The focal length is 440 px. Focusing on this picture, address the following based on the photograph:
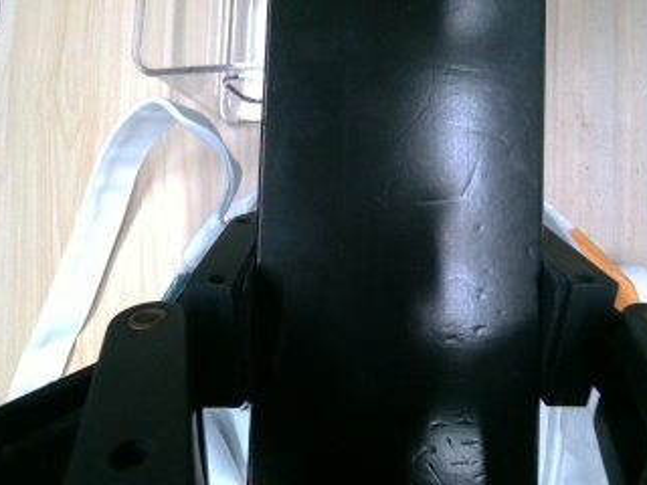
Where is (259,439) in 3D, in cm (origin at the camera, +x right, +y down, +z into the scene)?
(-1.2, 3.7, 8.4)

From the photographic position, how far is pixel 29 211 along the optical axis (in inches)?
11.85

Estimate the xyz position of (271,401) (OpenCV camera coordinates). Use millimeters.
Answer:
(-10, 30, 84)

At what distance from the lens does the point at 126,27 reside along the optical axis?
289mm

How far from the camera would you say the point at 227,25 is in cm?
27.0

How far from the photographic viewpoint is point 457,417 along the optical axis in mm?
80

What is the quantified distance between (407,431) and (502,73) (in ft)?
0.230

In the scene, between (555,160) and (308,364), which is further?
(555,160)

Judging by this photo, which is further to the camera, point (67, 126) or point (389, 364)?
point (67, 126)

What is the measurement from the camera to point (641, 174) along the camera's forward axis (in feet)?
0.692

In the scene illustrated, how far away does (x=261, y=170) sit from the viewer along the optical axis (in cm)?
8.6

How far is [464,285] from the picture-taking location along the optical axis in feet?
0.265

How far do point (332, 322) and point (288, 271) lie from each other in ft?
0.042

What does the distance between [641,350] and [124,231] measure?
0.281 m

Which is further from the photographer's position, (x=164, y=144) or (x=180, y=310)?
(x=164, y=144)

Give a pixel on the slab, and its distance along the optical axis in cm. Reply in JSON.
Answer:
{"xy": [401, 152], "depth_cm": 8.3}

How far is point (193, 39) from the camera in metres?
0.276

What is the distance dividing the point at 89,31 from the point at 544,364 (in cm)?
33.1
